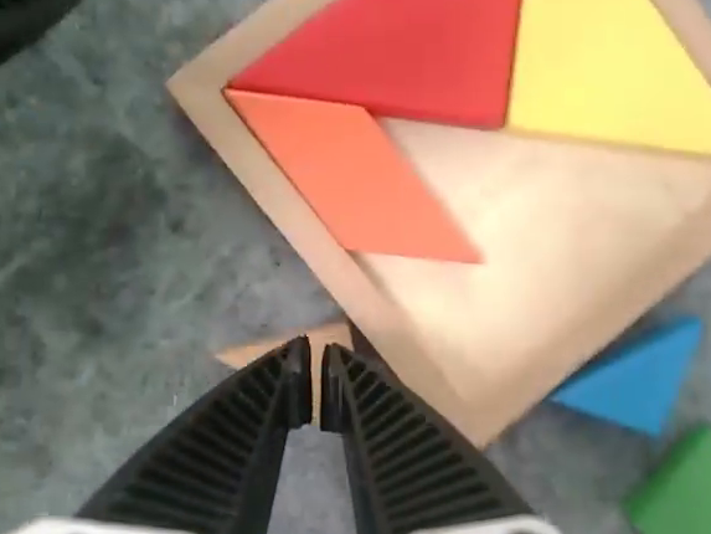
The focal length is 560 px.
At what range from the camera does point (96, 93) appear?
13.8 cm

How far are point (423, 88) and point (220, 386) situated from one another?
0.290ft

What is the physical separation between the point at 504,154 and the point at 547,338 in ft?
0.163

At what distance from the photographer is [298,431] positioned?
0.490 feet

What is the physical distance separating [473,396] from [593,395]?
32 millimetres

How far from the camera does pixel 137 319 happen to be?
0.464 ft

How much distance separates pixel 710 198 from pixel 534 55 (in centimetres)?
6.1

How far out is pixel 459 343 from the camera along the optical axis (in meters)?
0.148

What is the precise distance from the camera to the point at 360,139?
14.1 cm

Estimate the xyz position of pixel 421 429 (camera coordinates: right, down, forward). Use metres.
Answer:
(0.011, 0.028, 0.098)

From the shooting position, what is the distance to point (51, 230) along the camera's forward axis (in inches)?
5.42

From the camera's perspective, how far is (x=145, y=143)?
0.459ft

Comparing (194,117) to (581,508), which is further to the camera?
(581,508)

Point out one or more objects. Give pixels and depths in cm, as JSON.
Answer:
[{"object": "blue triangle", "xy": [638, 371], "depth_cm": 15.2}]

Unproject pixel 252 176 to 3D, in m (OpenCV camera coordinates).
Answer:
(-0.025, -0.022, 0.138)

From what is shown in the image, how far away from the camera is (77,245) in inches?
5.46

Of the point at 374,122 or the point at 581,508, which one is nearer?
the point at 374,122
